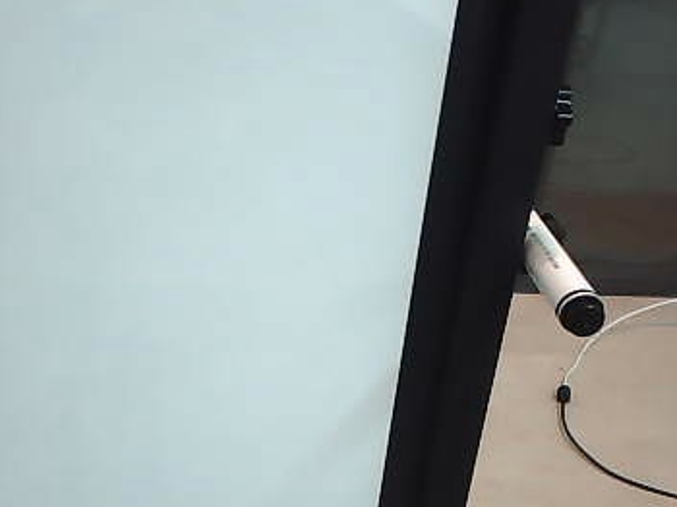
Seen from the camera, the pen at (563, 277) lies at a depth of 31.3 cm.
In the real scene, the pen at (563, 277) and the whiteboard at (55, 200) are separated by 18.2 cm, point to point.
The picture puts the whiteboard at (55, 200) at a depth of 31.5 cm.
Seen from the camera, of the spot at pixel (122, 173) and the spot at pixel (654, 161) the further one is the spot at pixel (654, 161).
The spot at pixel (662, 186) lies at roughly 229.6 cm from the camera.
Between the spot at pixel (654, 161) and the spot at pixel (322, 209), the distance is 210.3 cm.
Comparing how far the spot at pixel (616, 271) and the spot at pixel (440, 256) are from the camera, the nearer is the spot at pixel (440, 256).
The camera is separated from the spot at pixel (322, 209) by 33.1 cm.
